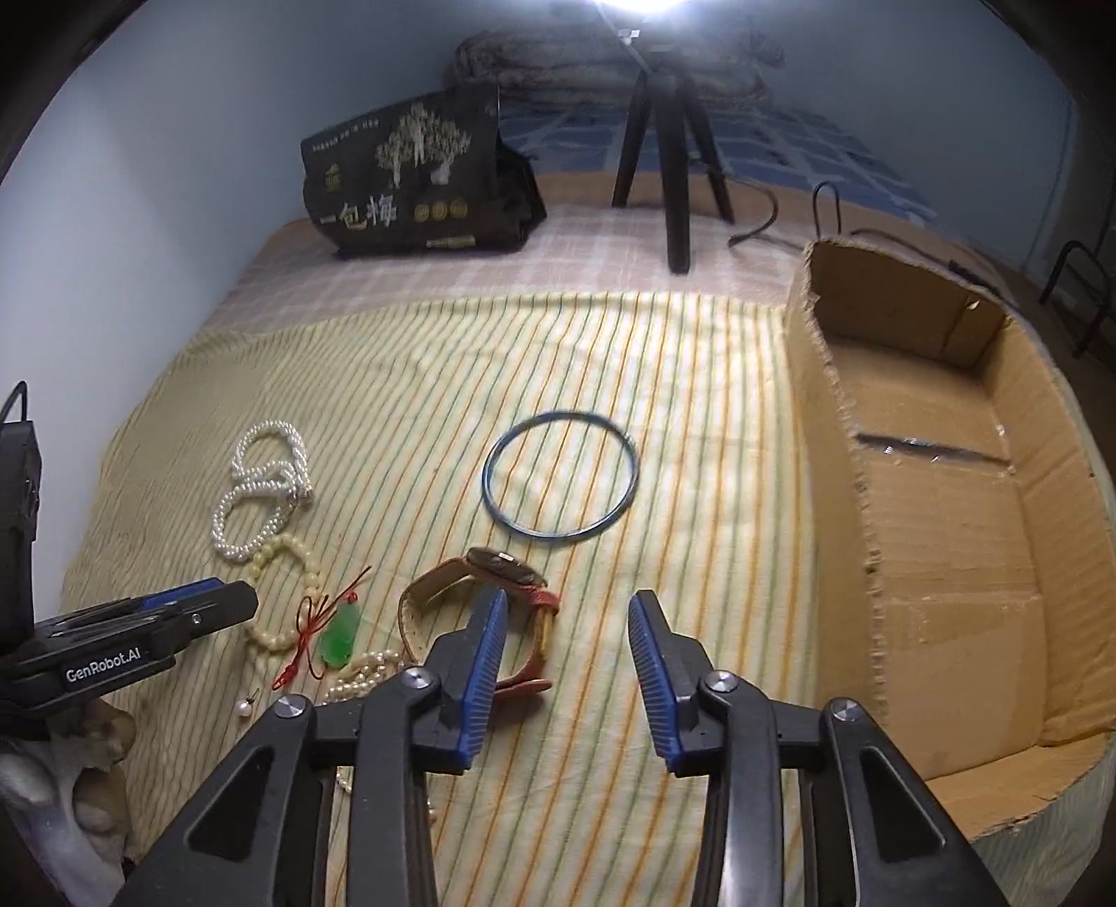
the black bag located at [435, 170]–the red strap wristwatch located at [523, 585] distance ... 318 millimetres
